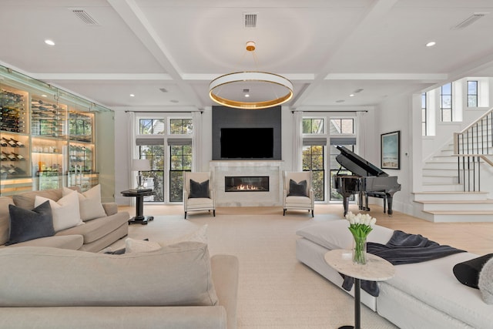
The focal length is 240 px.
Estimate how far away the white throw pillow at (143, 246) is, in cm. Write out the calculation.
Edge pixels: (125, 248), (160, 245)
Actual size ≈ 18.9 cm
Size in the image = sqrt((160 - 125)^2 + (248 - 245)^2) = 35 px
Distance = focal length * actual size / size in the image = 240 * 18.9 / 35 = 129.6 cm
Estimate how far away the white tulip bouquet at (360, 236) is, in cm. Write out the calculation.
Edge pixels: (367, 213), (355, 262)
Actual size ≈ 35.9 cm
Size in the image = sqrt((367 - 355)^2 + (262 - 213)^2) = 50 px
Distance = focal length * actual size / size in the image = 240 * 35.9 / 50 = 172.3 cm
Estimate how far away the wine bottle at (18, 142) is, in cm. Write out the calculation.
Edge pixels: (9, 139), (24, 146)
Actual size ≈ 30.2 cm
Size in the image = sqrt((24 - 9)^2 + (146 - 139)^2) = 17 px
Distance = focal length * actual size / size in the image = 240 * 30.2 / 17 = 426.4 cm
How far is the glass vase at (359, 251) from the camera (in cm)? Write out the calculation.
Edge pixels: (359, 237), (359, 264)
Actual size ≈ 19.1 cm
Size in the image = 264 - 237 = 27 px
Distance = focal length * actual size / size in the image = 240 * 19.1 / 27 = 169.8 cm
